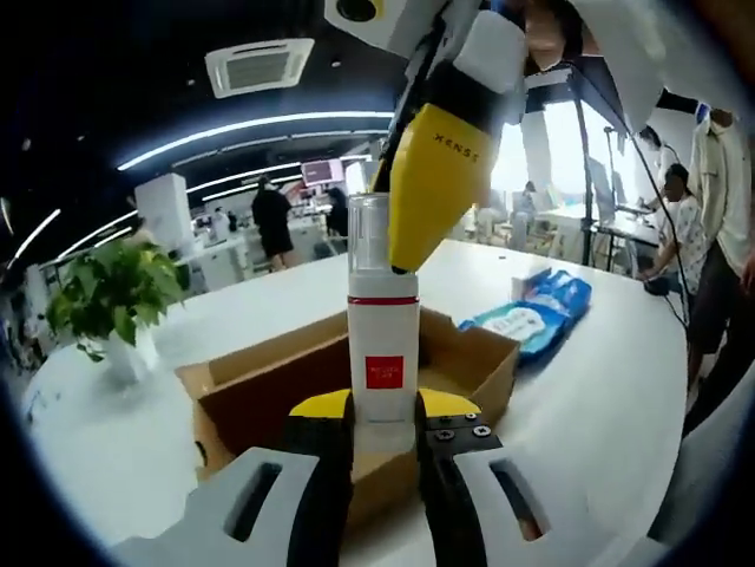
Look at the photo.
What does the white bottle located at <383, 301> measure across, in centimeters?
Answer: Maybe 2.8 cm.
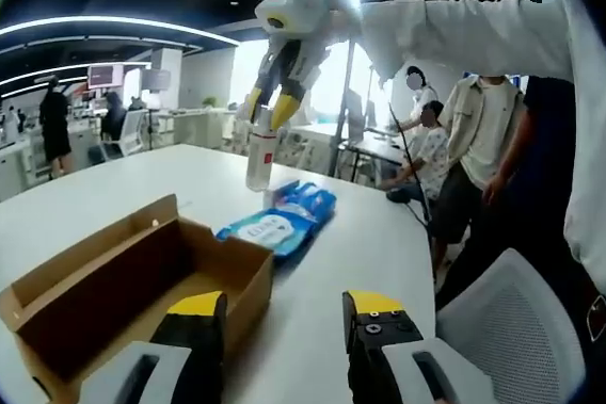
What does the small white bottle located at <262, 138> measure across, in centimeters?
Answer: Maybe 3.5 cm.
